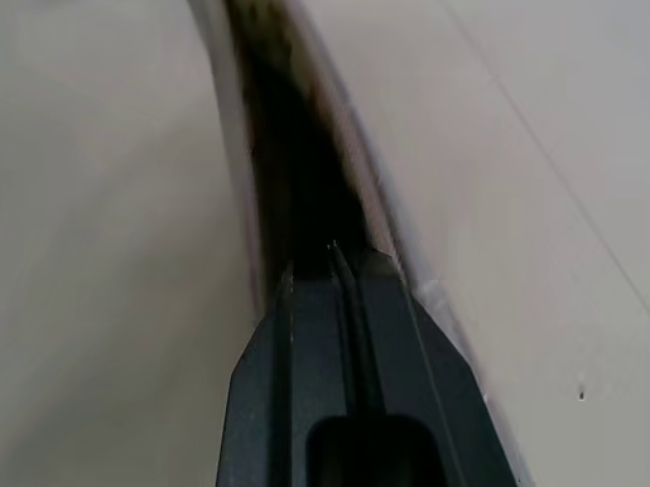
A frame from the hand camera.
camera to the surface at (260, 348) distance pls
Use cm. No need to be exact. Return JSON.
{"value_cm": 7}

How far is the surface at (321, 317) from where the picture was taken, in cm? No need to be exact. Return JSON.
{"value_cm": 7}

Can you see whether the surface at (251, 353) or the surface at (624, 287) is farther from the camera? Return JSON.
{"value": "surface at (624, 287)"}

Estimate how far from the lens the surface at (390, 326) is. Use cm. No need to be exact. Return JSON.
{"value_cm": 7}

